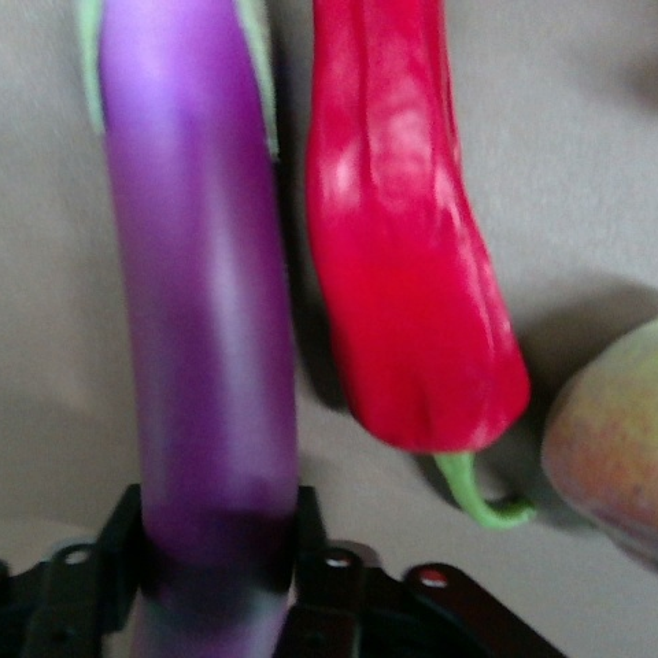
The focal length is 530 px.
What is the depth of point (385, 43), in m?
0.095
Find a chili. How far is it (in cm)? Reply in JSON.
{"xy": [407, 247], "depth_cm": 10.3}
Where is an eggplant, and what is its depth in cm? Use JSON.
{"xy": [202, 274], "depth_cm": 10.5}
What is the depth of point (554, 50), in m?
0.125
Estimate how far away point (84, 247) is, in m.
0.137
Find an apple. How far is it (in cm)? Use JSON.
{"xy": [631, 453], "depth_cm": 11.6}
